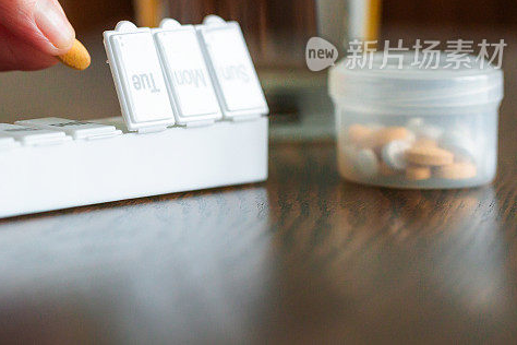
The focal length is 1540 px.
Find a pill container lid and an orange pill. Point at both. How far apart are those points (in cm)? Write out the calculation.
Pill container lid: at (415, 81), depth: about 41.7 cm
Orange pill: at (429, 156), depth: about 41.2 cm
Offset across the image: about 2.0 cm
Depth offset = 41.7 - 41.2 = 0.5 cm
Distance = sqrt(offset across the image^2 + depth offset^2) = sqrt(2.0^2 + 0.5^2) = 2.1 cm
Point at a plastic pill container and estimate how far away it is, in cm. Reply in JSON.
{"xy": [417, 120], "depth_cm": 41.8}
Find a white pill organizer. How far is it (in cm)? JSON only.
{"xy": [89, 157], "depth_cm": 38.6}
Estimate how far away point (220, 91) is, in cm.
41.4
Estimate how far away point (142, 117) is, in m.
0.395
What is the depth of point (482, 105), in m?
0.419
